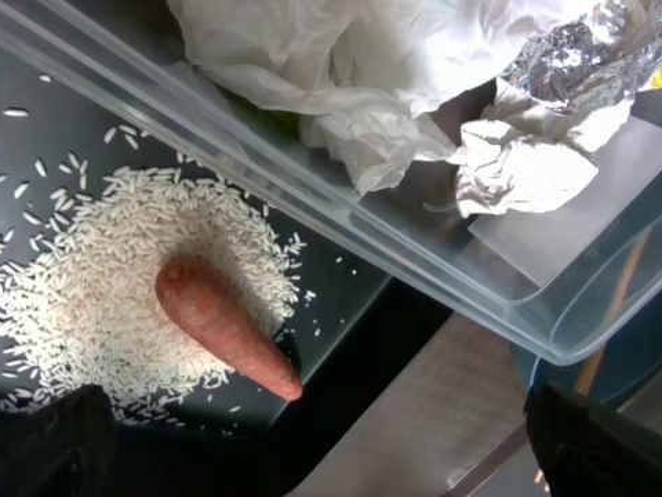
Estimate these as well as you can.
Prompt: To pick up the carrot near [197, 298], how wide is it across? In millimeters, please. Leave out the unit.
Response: 23

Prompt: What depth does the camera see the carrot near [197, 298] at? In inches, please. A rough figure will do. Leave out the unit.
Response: 7

